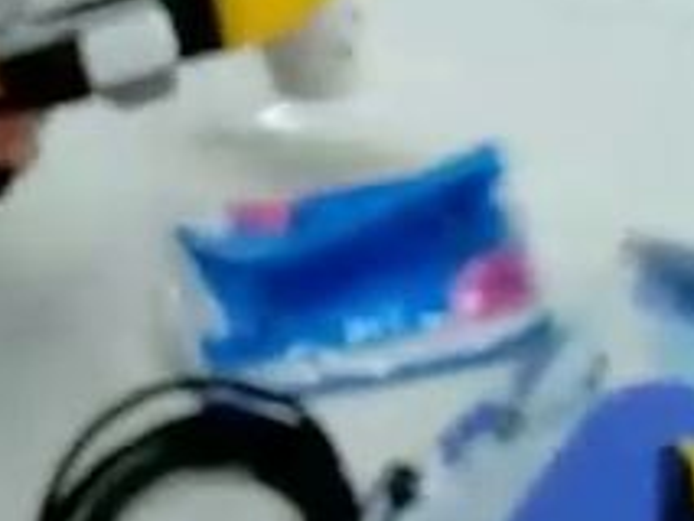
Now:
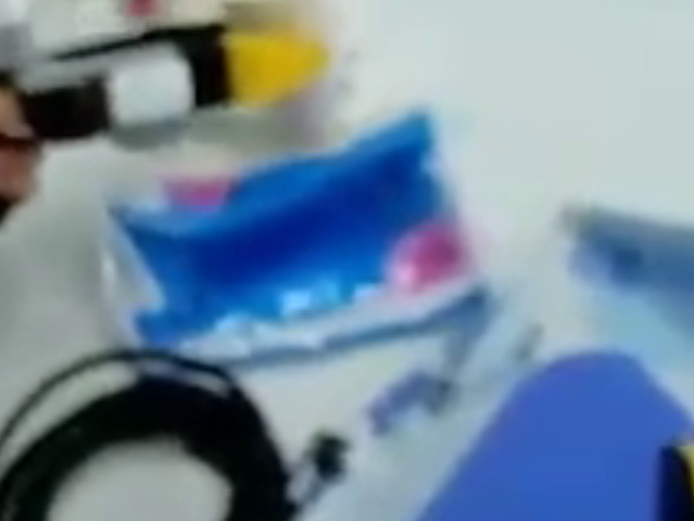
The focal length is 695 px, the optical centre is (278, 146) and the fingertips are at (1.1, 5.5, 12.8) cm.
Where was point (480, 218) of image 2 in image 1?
[545, 248]
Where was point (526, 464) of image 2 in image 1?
[594, 493]
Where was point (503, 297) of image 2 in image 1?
[568, 327]
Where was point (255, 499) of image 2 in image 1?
out of view
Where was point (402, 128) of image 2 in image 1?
[467, 159]
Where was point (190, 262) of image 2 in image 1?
[255, 288]
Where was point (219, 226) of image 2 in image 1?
[285, 252]
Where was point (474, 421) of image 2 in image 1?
[542, 450]
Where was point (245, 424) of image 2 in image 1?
[317, 455]
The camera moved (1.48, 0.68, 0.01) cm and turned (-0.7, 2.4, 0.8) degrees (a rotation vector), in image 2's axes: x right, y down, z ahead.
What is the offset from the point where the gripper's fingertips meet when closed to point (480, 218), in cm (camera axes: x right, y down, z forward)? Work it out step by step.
In image 1: (545, 248)
Lens distortion: too large to triangulate
Depth ~ 25.7 cm
Right of the camera ~ 7.7 cm
Down from the camera ~ 2.8 cm
From the fingertips = (right, down, depth) - fingertips = (7.7, 2.8, 25.7) - (1.1, 5.5, 12.8) = (6.6, -2.7, 12.9) cm
Is that point where the fingertips would close? no
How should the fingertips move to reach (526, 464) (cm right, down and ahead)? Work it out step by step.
In image 1: (594, 493)
Lens distortion: too large to triangulate
Depth ~ 15.8 cm
Right of the camera ~ 6.4 cm
Down from the camera ~ 8.2 cm
From the fingertips = (right, down, depth) - fingertips = (6.4, 8.2, 15.8) - (1.1, 5.5, 12.8) = (5.3, 2.7, 3.0) cm
Is that point where the fingertips would close? no
